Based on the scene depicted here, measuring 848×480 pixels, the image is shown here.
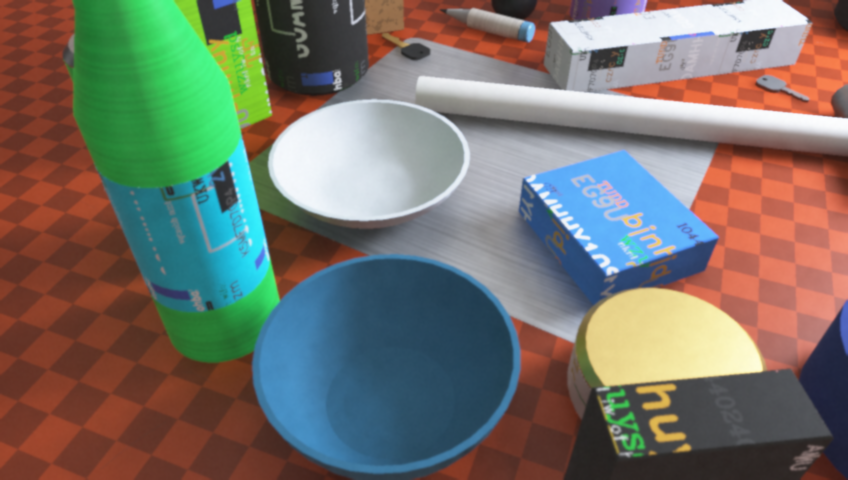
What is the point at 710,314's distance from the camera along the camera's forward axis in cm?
31.6

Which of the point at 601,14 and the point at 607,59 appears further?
the point at 601,14

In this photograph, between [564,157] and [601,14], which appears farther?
[601,14]

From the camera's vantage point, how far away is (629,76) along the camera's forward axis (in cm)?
52.4

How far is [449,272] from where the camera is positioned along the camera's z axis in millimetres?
324

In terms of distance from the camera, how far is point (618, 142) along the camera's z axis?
1.564 ft

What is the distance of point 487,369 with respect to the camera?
0.310 metres

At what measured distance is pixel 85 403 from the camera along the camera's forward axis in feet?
1.055

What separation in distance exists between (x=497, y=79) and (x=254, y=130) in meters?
0.199

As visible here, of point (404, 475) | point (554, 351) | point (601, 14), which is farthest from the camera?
point (601, 14)

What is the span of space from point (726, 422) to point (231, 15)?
377 mm

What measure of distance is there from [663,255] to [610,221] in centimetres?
3.5

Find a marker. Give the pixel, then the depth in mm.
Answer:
(493,23), 586 mm

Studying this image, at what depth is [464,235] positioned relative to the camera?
1.334 feet

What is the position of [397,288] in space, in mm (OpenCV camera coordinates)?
(-14, 25, 337)

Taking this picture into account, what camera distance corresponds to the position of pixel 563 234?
0.374m

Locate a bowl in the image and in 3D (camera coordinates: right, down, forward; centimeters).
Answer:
(386, 366), at (-1.9, 6.3, 33.2)

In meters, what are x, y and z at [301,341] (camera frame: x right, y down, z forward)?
(-0.059, 0.049, 0.319)

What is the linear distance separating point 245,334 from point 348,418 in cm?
6.9
